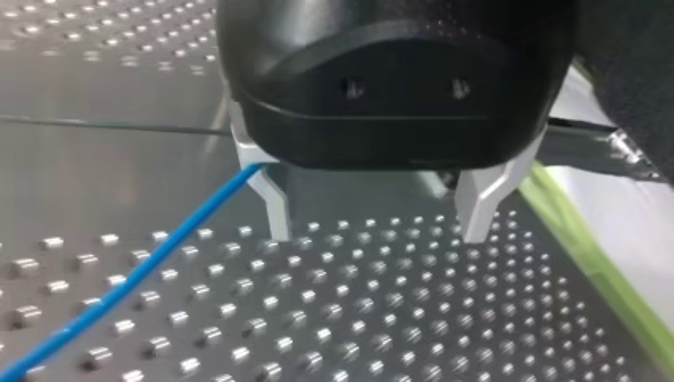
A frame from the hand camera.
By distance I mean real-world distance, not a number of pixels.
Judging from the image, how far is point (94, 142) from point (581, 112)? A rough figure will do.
Close to 59 cm.

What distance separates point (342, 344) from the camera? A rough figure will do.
Estimated at 22 cm.

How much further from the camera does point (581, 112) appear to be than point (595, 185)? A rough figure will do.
16 cm, approximately.

